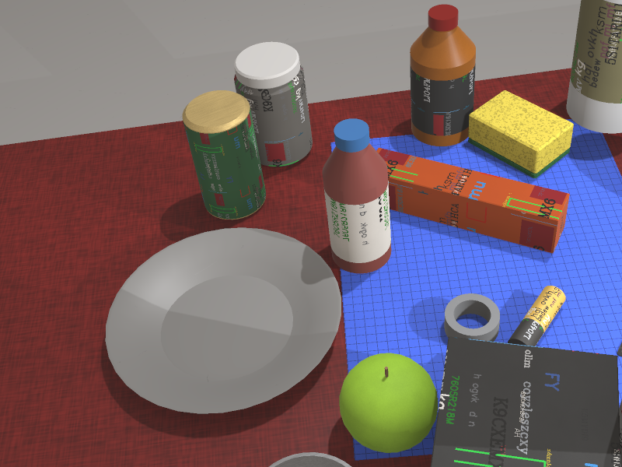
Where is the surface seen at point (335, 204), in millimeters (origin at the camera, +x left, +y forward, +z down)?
(-22, 753, -26)

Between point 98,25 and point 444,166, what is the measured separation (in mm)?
2413

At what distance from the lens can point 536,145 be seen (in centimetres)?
85.2

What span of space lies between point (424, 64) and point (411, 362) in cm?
34.5

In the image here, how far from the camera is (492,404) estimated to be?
594 mm

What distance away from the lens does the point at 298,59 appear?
0.864m

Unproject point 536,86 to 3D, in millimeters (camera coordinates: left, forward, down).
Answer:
(-264, 988, -172)

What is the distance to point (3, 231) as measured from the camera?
90.2 centimetres

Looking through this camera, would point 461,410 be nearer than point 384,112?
Yes

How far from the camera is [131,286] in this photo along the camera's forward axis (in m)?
0.798

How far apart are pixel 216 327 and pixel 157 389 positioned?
0.284ft

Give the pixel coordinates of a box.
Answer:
(476, 201)

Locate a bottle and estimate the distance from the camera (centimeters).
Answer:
(357, 200), 74.0 centimeters

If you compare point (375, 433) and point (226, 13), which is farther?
point (226, 13)

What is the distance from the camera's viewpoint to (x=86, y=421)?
0.720 m

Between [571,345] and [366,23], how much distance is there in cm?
223.4

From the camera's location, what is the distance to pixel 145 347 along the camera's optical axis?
75.9 cm

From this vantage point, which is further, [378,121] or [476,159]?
[378,121]

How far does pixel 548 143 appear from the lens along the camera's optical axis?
85.6cm
